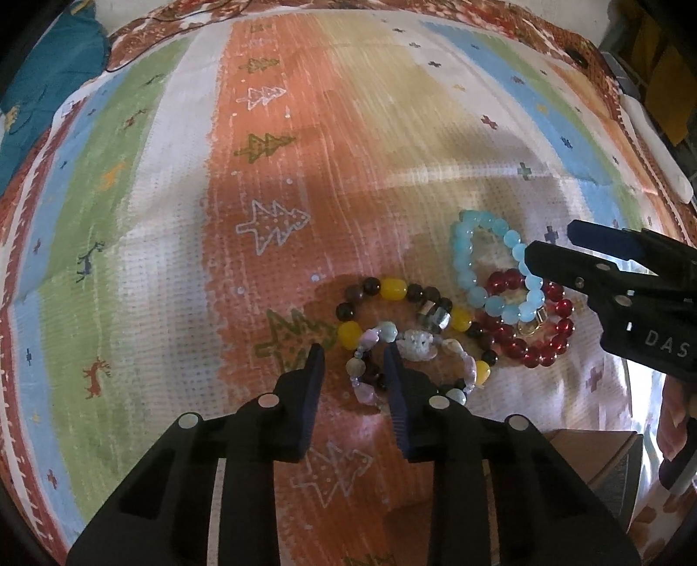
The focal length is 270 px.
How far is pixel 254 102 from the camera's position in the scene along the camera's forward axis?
172 mm

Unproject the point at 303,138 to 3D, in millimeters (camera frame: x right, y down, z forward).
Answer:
(-35, -104, 164)

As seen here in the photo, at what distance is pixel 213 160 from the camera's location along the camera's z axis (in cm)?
15.2

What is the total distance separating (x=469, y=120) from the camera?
0.185 metres

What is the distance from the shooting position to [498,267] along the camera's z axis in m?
0.149

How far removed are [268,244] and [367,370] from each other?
0.276 ft

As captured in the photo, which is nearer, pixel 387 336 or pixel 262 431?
pixel 262 431

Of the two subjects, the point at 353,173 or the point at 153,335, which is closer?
the point at 153,335

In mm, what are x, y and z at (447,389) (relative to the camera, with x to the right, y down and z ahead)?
(47, 51, 120)

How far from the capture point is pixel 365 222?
0.149 metres

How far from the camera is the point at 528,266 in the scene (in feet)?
0.394

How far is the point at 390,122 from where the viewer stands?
0.175m

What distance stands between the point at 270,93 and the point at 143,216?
0.468 feet

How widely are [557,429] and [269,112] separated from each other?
0.316 meters

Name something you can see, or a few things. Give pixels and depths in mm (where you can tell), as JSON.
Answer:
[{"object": "pale stone bracelet", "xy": [418, 344]}, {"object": "cardboard box", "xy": [584, 449]}, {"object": "striped cloth", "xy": [174, 218], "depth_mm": 137}, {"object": "brown-and-yellow bracelet", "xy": [394, 288]}]

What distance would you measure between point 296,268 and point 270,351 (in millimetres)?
45

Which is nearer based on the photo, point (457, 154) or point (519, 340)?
point (519, 340)

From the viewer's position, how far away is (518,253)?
14.6 centimetres
